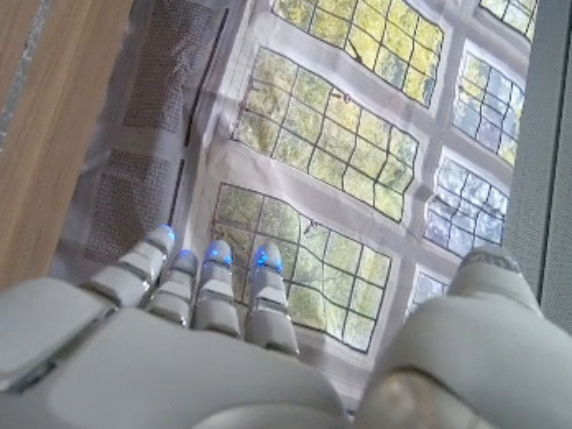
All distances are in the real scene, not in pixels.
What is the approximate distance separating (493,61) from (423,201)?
35.1cm

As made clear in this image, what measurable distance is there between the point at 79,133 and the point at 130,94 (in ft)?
0.362

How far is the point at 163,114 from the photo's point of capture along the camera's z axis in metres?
0.561

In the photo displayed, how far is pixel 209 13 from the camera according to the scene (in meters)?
0.608

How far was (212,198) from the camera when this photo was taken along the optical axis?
561 mm

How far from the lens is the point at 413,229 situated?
711 millimetres

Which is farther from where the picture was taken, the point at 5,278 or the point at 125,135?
the point at 125,135

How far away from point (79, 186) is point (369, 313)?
51.5 centimetres

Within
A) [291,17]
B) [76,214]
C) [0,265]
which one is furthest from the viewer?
[291,17]

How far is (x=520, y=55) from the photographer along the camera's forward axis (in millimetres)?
886

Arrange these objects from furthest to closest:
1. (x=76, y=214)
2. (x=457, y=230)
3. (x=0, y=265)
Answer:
(x=457, y=230)
(x=76, y=214)
(x=0, y=265)

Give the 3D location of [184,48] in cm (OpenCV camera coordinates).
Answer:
(-16.2, -24.0, 58.6)

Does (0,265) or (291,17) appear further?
(291,17)

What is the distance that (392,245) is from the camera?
2.230 feet

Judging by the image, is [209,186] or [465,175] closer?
[209,186]

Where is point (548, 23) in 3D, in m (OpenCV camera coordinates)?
(1.203, -0.806, 1.874)

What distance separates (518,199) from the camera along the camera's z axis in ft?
5.608

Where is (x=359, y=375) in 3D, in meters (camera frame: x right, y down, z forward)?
(0.123, 0.255, 0.616)

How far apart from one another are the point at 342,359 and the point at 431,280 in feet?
0.807

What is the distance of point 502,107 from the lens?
2.765 feet

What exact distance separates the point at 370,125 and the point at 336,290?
281mm

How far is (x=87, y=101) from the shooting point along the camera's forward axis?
1.646 feet

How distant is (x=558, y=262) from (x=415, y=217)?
3.585 ft
